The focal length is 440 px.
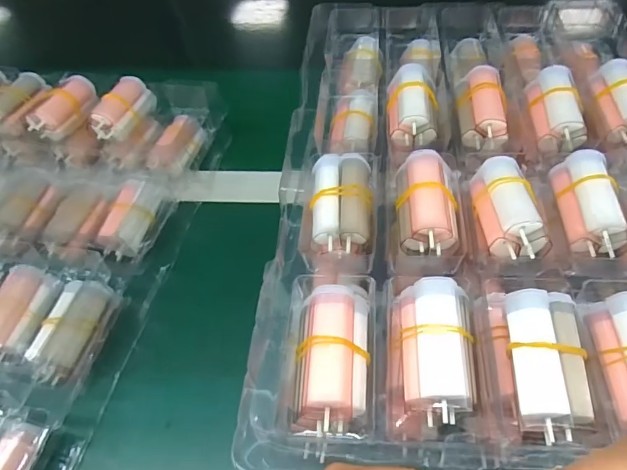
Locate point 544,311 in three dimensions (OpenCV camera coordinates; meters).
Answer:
(0.115, 0.038, 0.208)

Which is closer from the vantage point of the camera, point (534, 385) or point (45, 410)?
point (534, 385)

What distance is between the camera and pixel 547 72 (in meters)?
0.32

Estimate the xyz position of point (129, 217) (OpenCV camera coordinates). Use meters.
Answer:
(-0.140, -0.013, 0.351)

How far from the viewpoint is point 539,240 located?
0.789ft

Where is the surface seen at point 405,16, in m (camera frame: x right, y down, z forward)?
(0.088, -0.207, 0.411)

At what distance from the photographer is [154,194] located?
373 millimetres

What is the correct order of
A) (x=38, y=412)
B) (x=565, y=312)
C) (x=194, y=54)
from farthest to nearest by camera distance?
1. (x=194, y=54)
2. (x=38, y=412)
3. (x=565, y=312)

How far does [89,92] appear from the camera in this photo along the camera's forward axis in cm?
43.2

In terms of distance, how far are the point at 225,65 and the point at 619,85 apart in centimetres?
113.2

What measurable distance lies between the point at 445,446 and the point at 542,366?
0.06 m

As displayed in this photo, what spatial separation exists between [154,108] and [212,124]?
6.0 centimetres

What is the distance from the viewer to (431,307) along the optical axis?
0.22 metres

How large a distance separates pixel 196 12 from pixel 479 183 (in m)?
1.14

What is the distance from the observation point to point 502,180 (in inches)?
10.07

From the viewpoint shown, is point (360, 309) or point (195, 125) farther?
point (195, 125)

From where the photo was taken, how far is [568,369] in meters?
0.19

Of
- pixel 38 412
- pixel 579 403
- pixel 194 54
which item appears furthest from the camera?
pixel 194 54

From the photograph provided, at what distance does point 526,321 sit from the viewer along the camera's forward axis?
210 millimetres

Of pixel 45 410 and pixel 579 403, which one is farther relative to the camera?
pixel 45 410

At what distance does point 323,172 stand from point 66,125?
26.6cm

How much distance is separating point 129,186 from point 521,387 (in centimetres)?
33.4

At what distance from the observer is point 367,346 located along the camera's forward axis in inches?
8.98
